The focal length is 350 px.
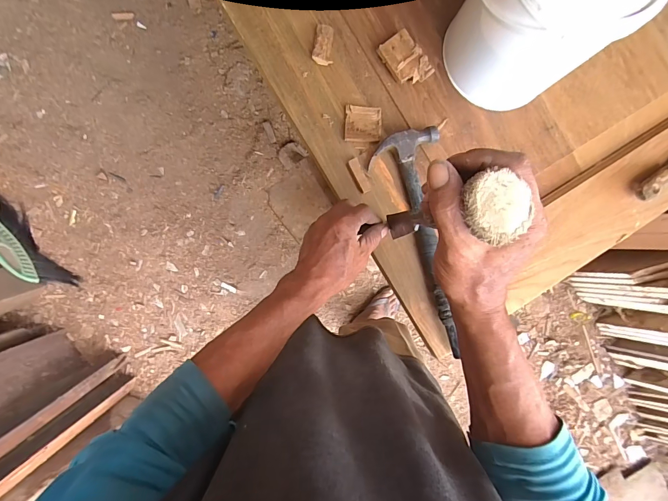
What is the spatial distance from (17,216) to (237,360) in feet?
4.250

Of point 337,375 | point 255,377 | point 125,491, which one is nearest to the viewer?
point 125,491

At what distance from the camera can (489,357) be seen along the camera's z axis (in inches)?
11.30

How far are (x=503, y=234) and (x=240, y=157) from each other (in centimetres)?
119.7

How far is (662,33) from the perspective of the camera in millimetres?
570

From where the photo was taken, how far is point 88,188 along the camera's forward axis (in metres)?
1.226

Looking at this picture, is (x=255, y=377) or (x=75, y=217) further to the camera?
(x=75, y=217)

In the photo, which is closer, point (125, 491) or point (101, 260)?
point (125, 491)

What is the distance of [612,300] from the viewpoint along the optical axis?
4.157 feet

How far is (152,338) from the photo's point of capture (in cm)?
122.5

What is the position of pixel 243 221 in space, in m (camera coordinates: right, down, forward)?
(-0.329, -0.104, 1.274)

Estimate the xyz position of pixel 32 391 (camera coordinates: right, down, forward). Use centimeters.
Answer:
(-86.3, 40.3, 99.9)

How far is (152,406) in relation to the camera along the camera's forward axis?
305 millimetres

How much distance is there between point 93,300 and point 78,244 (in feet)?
0.665

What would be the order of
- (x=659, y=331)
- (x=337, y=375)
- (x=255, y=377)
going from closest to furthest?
(x=255, y=377), (x=337, y=375), (x=659, y=331)

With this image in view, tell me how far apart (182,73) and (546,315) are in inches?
67.14

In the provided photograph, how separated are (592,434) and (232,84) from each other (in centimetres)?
199.3

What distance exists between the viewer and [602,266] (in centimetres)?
128.0

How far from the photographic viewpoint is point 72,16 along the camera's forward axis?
1.285 meters

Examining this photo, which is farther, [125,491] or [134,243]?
[134,243]

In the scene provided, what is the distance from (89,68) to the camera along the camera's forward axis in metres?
1.274

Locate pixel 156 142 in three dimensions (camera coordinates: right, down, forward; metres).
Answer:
(-0.642, -0.389, 1.261)

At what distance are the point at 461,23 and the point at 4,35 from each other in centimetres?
162.1
